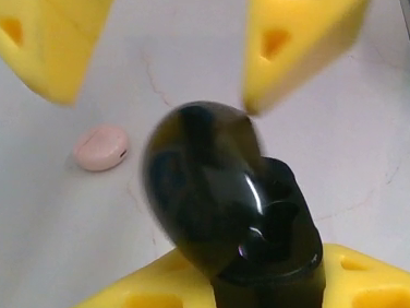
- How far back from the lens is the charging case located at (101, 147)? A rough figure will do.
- 381 mm.
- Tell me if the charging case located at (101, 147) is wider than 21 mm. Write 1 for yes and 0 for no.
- 1
